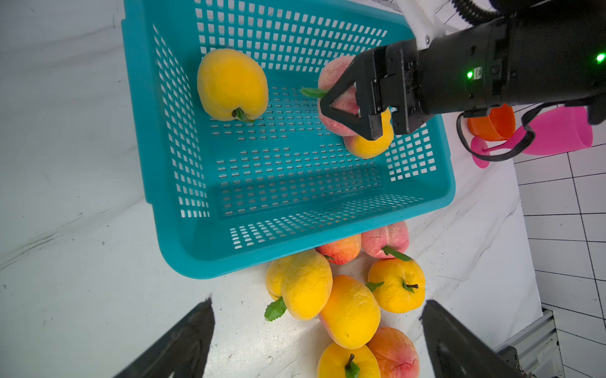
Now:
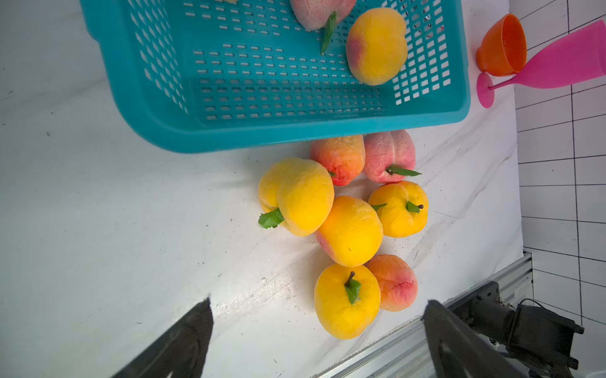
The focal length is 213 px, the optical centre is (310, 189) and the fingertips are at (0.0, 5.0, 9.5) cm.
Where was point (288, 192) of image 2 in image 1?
[290, 288]
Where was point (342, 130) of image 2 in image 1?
[339, 235]
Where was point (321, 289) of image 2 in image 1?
[323, 371]
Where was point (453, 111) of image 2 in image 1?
[439, 198]
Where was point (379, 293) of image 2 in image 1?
[379, 373]
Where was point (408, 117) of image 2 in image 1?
[396, 212]
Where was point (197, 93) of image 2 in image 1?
[218, 195]
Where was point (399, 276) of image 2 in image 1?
[400, 356]
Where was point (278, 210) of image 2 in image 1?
[282, 301]
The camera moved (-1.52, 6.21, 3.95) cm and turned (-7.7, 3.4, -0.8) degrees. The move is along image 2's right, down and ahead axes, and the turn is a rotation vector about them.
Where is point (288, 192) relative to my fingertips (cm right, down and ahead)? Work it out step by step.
Match in image 1: (290, 288)
Lens distortion: small, but non-square pixels can throw off triangulation
Depth ≈ 19.0 cm
Right of the camera = (x − centre x) × depth ÷ focal length = (288 − 310) × 19.0 ÷ 213 = -2.0 cm
Down from the camera = (y − centre y) × depth ÷ focal length = (192 − 189) × 19.0 ÷ 213 = 0.3 cm
Offset = (right, down, depth) − fingertips = (-2.0, 0.3, 19.0) − (0.0, 5.0, 9.5) = (-2.0, -4.7, 9.5) cm
Would closing now pinch that exact spot? no
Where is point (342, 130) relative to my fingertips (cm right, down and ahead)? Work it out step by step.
Match in image 1: (339, 235)
Lens distortion: small, but non-square pixels can throw off triangulation
Depth ≈ 17.9 cm
Right of the camera ≈ 2.6 cm
Down from the camera ≈ -4.7 cm
Offset = (right, down, depth) − fingertips = (2.6, -4.7, 17.9) − (0.0, 5.0, 9.5) = (2.6, -9.7, 8.4) cm
Would closing now pinch that exact spot? no
